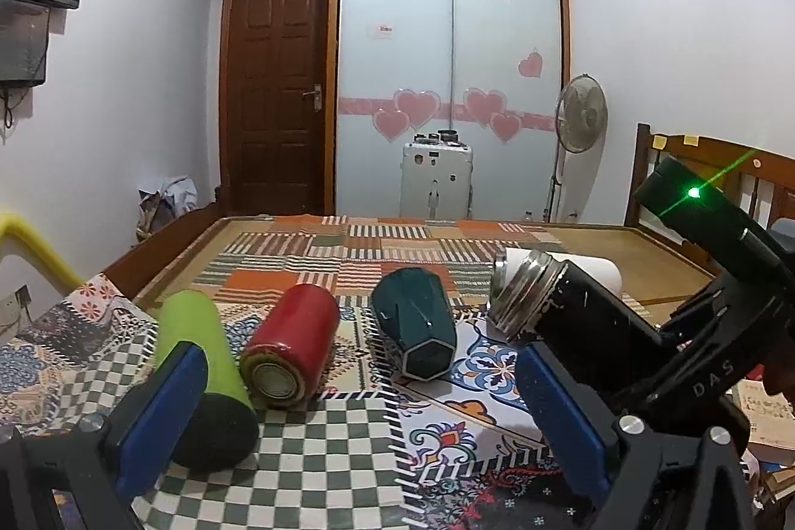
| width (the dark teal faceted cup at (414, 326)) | 5.6 cm |
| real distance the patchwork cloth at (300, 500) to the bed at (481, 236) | 119.7 cm |
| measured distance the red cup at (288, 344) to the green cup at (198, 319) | 8.2 cm |
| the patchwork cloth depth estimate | 17.1 cm |
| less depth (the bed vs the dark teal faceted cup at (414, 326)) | the dark teal faceted cup |
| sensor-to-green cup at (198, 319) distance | 26.5 cm |
